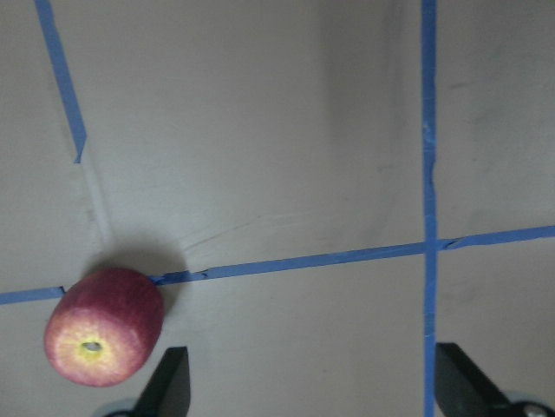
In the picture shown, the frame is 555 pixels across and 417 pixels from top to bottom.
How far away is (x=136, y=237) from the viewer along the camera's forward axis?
30.2 centimetres

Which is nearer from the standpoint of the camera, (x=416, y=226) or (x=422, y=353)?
(x=416, y=226)

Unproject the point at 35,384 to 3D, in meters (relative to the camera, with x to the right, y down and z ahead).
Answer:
(-0.211, 0.152, 0.348)

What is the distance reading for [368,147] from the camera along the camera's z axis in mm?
282

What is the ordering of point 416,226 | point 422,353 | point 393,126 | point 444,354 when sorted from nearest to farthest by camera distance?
point 444,354 → point 393,126 → point 416,226 → point 422,353

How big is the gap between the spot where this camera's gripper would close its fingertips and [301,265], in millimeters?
153

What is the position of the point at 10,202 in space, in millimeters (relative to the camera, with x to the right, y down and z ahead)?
(-194, -5, 290)

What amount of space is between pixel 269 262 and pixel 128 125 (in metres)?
0.141

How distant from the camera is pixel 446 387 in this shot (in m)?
0.135

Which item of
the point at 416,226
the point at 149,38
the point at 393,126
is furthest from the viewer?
the point at 416,226

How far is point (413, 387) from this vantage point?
1.185 ft

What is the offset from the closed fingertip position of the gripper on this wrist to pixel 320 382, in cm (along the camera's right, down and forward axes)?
(2.5, 9.5, 19.5)

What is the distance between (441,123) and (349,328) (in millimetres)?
177

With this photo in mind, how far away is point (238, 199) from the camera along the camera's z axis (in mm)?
293

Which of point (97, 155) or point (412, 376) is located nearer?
point (97, 155)

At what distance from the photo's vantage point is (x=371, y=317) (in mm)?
333

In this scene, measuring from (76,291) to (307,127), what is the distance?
0.627 ft

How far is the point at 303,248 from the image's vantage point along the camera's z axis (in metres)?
0.308

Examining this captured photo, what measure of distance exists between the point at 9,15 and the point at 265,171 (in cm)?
18.7

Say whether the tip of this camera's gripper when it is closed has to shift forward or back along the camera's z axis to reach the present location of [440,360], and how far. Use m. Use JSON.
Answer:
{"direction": "back", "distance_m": 0.021}

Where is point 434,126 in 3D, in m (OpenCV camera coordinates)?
(0.108, -0.058, 0.279)

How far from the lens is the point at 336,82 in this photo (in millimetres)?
266

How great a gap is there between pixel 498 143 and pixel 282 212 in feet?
0.527

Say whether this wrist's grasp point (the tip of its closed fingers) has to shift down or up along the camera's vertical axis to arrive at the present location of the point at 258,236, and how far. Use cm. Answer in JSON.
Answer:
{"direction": "up", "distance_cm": 3.8}

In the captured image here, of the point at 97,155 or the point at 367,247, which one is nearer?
the point at 97,155

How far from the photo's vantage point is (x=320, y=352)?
1.128 ft

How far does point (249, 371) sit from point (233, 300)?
2.87 inches
